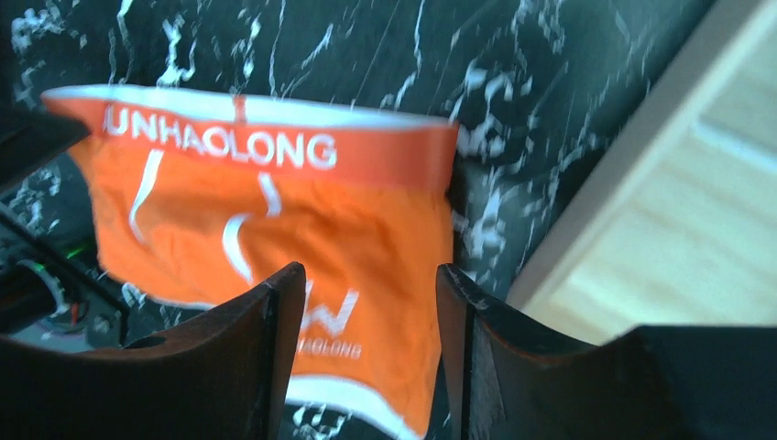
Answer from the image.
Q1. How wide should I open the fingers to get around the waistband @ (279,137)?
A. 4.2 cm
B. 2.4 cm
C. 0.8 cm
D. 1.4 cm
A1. A. 4.2 cm

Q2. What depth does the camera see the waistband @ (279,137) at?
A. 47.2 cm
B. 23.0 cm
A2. B. 23.0 cm

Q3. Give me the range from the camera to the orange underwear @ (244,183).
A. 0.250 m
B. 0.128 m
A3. A. 0.250 m

